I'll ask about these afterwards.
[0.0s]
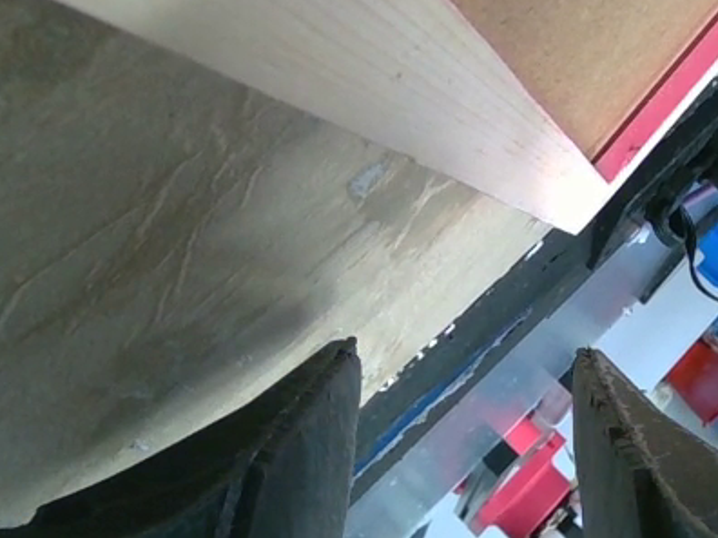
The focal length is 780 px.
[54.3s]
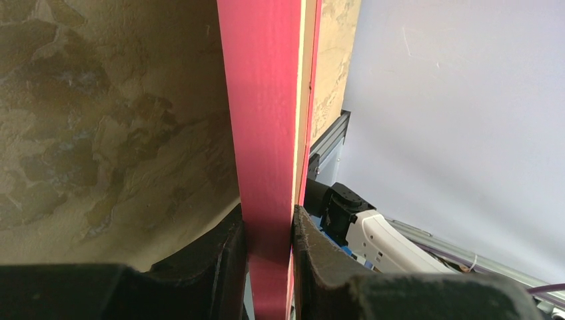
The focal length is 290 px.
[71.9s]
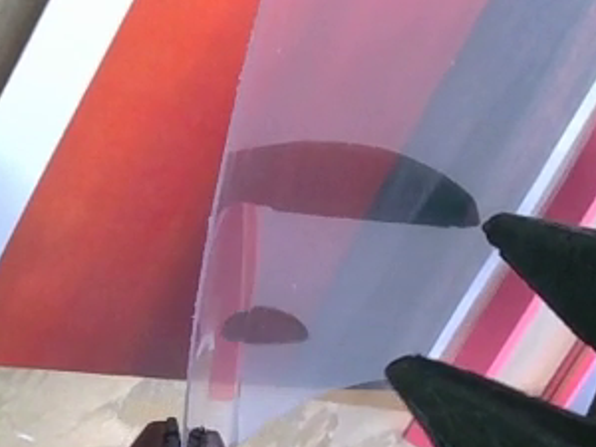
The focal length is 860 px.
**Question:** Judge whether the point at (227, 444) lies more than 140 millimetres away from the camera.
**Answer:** yes

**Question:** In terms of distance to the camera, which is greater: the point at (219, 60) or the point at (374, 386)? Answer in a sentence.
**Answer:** The point at (374, 386) is deeper.

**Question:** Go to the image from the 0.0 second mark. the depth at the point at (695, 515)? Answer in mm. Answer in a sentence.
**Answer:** It's roughly 68 millimetres from the lens.

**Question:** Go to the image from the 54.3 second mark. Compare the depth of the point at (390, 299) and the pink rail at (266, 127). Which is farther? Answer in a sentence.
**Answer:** The more distant is the pink rail at (266, 127).

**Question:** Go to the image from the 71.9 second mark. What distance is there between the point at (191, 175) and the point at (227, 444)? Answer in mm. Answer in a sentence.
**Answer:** That's roughly 120 millimetres.

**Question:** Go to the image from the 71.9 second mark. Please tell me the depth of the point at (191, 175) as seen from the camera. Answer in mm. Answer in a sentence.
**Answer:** Its depth is about 185 millimetres.

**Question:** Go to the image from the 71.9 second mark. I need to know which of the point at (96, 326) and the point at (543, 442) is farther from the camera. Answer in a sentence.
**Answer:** The point at (543, 442) is more distant.

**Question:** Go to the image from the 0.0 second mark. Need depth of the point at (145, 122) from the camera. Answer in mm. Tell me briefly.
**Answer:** Estimated at 82 millimetres.

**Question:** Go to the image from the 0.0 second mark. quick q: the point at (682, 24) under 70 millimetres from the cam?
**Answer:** no

